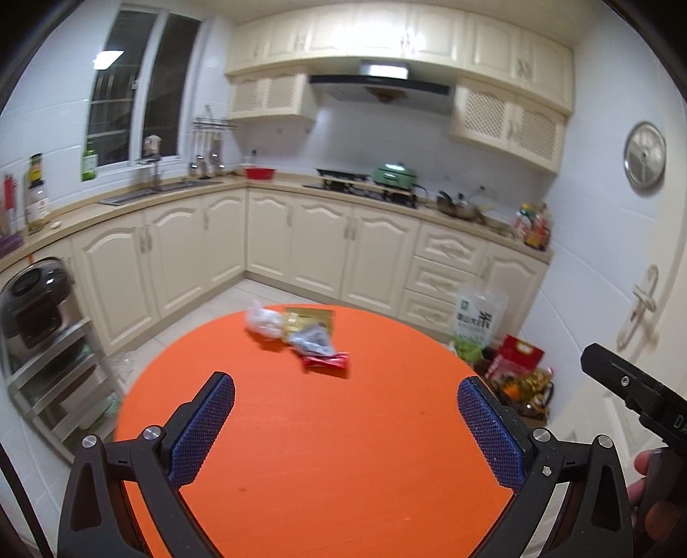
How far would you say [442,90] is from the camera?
1.211 meters

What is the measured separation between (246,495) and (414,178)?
1.849 m

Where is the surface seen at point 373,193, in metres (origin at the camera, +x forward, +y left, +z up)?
(1.694, -0.180, 0.709)

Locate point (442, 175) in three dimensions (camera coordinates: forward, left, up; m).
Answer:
(1.862, -0.741, 0.969)

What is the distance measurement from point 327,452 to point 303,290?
1.811m

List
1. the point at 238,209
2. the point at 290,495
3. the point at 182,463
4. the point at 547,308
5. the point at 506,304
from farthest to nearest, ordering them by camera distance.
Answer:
the point at 238,209
the point at 506,304
the point at 547,308
the point at 290,495
the point at 182,463

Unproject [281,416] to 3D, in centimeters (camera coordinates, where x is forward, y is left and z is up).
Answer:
(28.7, 7.3, -13.0)

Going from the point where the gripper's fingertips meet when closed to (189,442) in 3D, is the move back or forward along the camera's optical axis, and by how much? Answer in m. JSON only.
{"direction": "back", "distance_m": 0.060}

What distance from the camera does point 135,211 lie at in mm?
1028

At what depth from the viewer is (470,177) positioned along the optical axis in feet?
5.858

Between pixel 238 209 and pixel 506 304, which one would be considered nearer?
pixel 506 304

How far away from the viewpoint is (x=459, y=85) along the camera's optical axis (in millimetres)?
1274

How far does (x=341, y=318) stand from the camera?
0.486m

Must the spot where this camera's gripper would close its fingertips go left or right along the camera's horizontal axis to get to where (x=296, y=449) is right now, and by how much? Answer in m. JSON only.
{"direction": "left", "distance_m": 0.051}

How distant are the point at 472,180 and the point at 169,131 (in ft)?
7.937

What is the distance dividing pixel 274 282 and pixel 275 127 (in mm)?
1487

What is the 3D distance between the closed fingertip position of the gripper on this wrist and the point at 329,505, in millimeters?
168

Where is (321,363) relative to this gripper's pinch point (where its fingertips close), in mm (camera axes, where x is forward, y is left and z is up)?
(244, 34, -52)

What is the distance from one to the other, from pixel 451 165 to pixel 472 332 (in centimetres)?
125.4

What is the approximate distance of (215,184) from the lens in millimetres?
1516

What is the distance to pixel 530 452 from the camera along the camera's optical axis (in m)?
0.061

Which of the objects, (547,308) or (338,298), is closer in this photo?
(547,308)

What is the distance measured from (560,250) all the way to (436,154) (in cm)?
120.3

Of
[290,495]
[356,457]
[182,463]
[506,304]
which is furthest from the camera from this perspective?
[506,304]

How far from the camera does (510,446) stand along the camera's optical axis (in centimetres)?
6.7

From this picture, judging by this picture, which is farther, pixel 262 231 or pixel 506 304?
pixel 262 231

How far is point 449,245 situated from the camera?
5.064 feet
